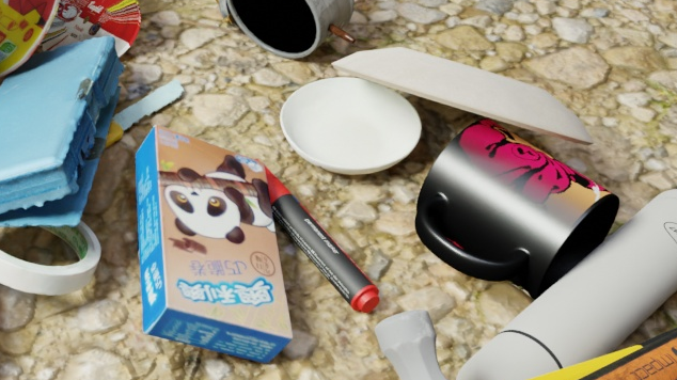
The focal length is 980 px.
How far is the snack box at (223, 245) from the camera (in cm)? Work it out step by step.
Edge pixels: (205, 141), (217, 352)
Physical size ≈ 13.5 cm
Apparent size = √((217 − 205)² + (352 − 141)²) = 211 px
Distance = focal length × physical size / apparent size = 980 × 13.5 / 211 = 62.7 cm
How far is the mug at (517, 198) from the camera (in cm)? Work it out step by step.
Edge pixels: (433, 163), (588, 255)
Physical size ≈ 11.6 cm
Apparent size = √((588 − 433)² + (255 − 163)²) = 180 px
Distance = focal length × physical size / apparent size = 980 × 11.6 / 180 = 63.2 cm
